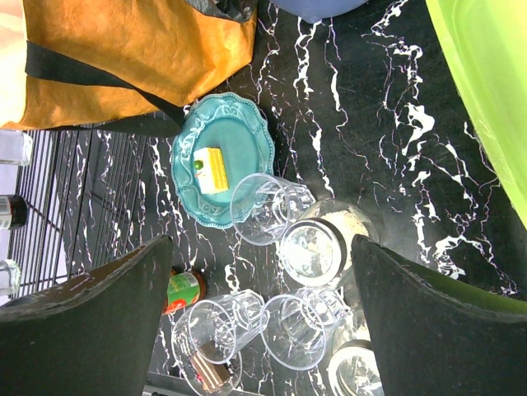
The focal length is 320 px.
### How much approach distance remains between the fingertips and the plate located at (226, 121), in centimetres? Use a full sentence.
Measured along the approach axis, the fingertips are short of the plate located at (226, 121) by 33.4 centimetres.

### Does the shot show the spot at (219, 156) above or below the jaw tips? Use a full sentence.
The spot at (219, 156) appears above the jaw tips in the shot.

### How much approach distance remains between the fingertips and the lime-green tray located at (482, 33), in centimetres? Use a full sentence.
Measured along the approach axis, the fingertips are short of the lime-green tray located at (482, 33) by 25.3 centimetres.

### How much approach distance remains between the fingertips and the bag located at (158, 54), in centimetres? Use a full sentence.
Measured along the approach axis, the fingertips are short of the bag located at (158, 54) by 33.4 centimetres.

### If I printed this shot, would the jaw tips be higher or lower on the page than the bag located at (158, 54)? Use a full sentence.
The jaw tips are lower in the shot.

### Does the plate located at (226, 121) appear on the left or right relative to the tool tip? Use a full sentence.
Relative to the end effector, the plate located at (226, 121) falls on the left.

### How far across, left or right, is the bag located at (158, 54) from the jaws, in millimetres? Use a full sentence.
The left-right offset of the bag located at (158, 54) with respect to the end effector is 138 millimetres to the left.

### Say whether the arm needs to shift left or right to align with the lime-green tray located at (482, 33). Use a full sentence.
Aligning the TCP with the lime-green tray located at (482, 33) requires a shift to the right.

